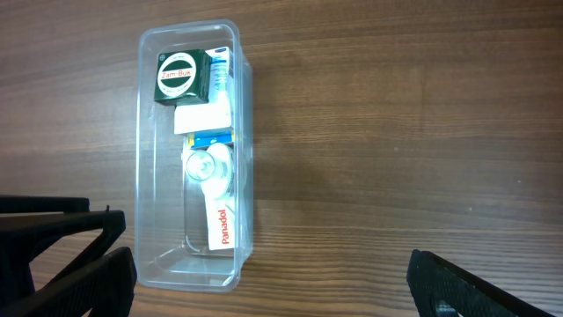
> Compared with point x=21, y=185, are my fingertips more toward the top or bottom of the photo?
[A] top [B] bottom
B
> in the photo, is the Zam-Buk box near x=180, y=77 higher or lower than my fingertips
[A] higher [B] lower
A
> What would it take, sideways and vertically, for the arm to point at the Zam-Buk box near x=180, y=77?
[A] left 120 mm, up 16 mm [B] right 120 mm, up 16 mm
A
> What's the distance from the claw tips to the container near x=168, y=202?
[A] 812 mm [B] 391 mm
B
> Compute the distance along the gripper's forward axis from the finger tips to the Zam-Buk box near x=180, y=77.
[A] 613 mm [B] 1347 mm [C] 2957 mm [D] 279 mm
D
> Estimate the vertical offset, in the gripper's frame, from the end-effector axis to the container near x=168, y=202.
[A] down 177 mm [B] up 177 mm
A
